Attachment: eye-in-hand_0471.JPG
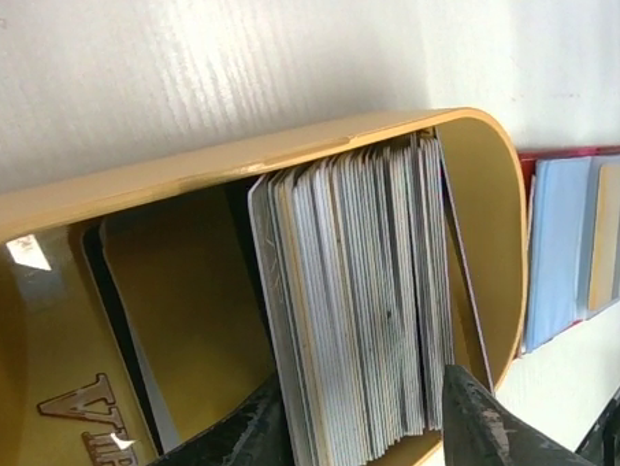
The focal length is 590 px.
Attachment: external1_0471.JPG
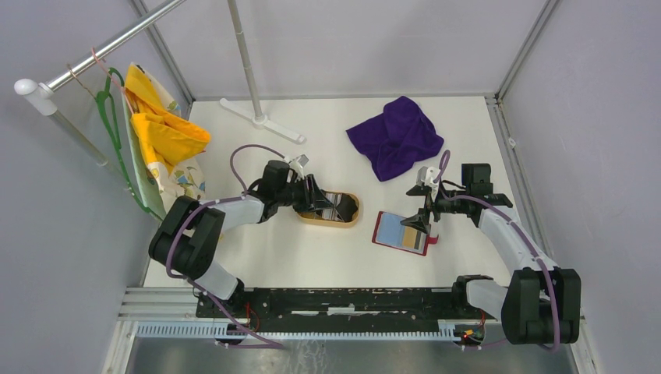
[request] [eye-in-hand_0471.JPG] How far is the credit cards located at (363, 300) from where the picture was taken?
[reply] Close to 14.6 cm.
